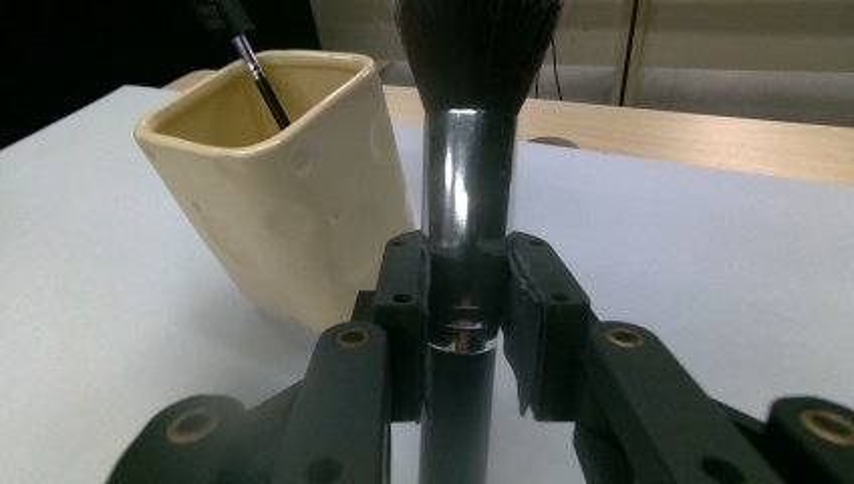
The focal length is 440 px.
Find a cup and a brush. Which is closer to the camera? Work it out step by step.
Cup: pixel (289, 194), depth: about 15.4 cm
Brush: pixel (476, 41), depth: about 7.7 cm
Compare the depths: 7.7 < 15.4
Answer: brush
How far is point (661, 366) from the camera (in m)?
0.064
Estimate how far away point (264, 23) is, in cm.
115.9
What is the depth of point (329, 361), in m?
0.065
